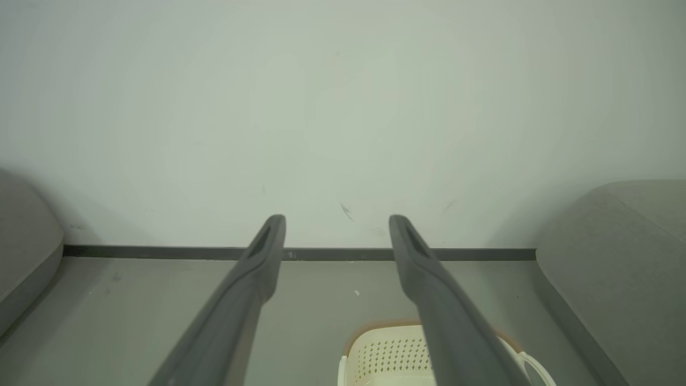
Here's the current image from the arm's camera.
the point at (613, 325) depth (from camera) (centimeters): 40.3
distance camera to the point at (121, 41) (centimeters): 45.5
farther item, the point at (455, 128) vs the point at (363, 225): point at (363, 225)
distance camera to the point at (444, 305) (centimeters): 6.8
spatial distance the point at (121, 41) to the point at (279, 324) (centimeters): 64.5
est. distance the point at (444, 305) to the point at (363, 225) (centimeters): 61.6
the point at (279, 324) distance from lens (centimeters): 57.0
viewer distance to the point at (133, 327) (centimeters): 54.6
